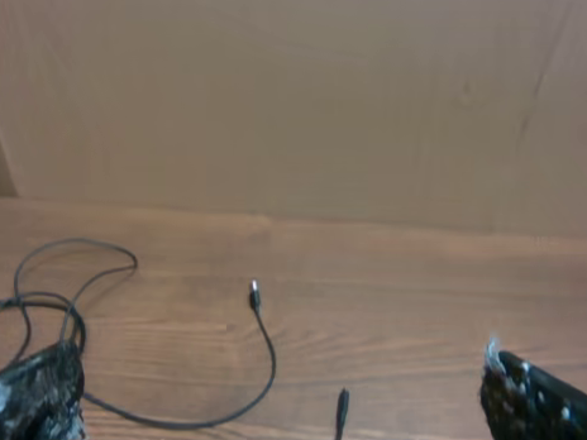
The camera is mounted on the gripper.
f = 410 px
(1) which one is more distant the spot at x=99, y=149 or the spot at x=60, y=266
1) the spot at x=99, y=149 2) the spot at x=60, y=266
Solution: 1)
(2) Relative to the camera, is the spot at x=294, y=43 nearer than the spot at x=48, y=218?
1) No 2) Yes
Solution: 2)
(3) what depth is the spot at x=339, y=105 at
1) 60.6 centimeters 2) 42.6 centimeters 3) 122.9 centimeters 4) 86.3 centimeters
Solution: 1)
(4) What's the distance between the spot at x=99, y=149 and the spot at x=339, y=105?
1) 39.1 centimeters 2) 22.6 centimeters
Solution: 1)
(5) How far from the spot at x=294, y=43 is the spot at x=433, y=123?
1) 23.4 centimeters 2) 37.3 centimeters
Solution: 1)
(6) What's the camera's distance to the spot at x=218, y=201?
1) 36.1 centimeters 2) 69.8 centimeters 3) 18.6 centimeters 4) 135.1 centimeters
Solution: 2)
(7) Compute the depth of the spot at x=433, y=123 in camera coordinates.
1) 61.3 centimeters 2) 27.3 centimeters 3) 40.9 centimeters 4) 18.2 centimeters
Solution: 1)
